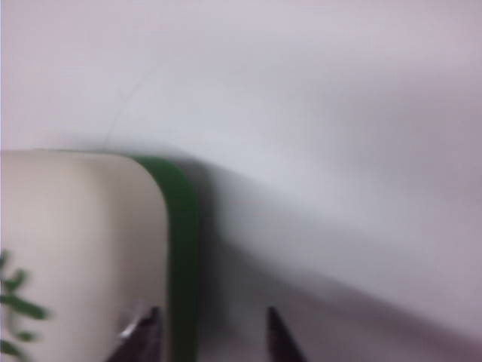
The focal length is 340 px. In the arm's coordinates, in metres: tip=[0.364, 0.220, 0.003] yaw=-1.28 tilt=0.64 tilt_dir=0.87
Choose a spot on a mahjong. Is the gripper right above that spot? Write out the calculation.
Mahjong: at (75, 249)
Spot straight below the gripper: (270, 268)
Error right in the picture: about -0.039 m
Error up in the picture: about 0.017 m
Picture right, in the arm's axes = (cos(yaw), sin(yaw)) = (cos(-1.28), sin(-1.28)) = (0.287, -0.958)
Picture up, in the arm's axes = (-sin(yaw), cos(yaw)) = (0.958, 0.287)
Move = error right * picture right + error up * picture up = -0.039 * (0.287, -0.958) + 0.017 * (0.958, 0.287) = (0.005, 0.042) m
Goal = tip + move = (0.364, 0.220) + (0.005, 0.042) = (0.369, 0.262) m
Distance to move = sqrt(0.005^2 + 0.042^2) = 0.042 m
Lined up (within 0.02 m)? 0.042 >= 0.02, so no
